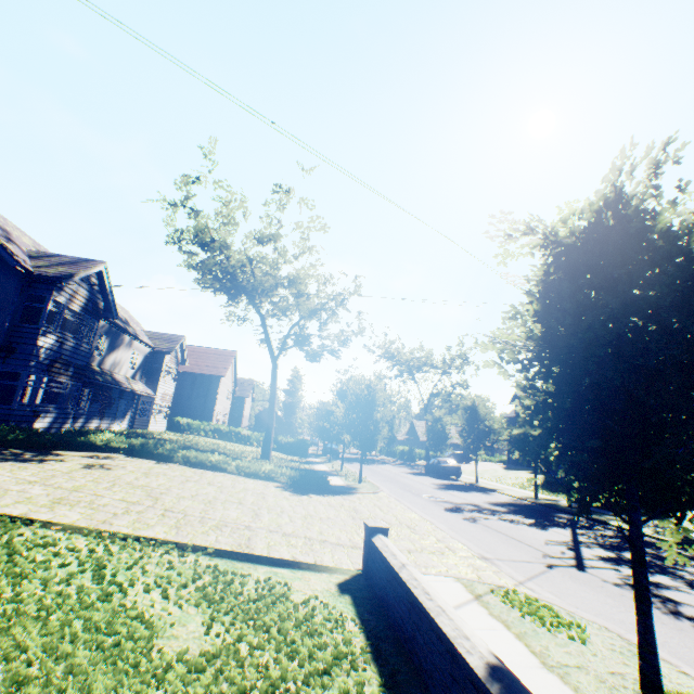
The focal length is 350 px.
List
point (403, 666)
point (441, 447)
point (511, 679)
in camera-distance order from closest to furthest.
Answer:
point (511, 679) < point (403, 666) < point (441, 447)

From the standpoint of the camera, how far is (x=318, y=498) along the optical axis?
14.4 metres

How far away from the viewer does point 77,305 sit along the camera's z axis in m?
17.4

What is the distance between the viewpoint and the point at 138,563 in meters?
5.67

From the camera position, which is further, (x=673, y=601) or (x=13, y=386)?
(x=13, y=386)

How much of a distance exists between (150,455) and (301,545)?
11301 millimetres

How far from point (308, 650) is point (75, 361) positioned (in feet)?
63.6

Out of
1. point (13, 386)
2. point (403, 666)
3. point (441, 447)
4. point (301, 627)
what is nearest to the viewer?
point (403, 666)

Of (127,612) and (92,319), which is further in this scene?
(92,319)

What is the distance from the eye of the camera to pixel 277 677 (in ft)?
12.1

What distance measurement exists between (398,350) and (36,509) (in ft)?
159

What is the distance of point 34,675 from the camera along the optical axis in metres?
3.19

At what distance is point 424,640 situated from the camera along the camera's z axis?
164 inches

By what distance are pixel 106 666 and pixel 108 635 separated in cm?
51

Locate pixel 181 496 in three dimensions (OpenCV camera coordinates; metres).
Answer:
(-4.82, 4.35, 10.12)

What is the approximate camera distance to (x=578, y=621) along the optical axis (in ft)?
18.3

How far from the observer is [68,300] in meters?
16.8

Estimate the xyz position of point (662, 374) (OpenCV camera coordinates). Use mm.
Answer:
(3532, 310, 3891)

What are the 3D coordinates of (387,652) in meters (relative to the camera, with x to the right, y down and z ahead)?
(0.53, 3.99, 4.53)

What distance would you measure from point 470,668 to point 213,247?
1096 inches

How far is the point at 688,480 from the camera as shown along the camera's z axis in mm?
3852

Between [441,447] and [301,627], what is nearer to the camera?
[301,627]

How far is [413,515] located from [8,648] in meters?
11.7
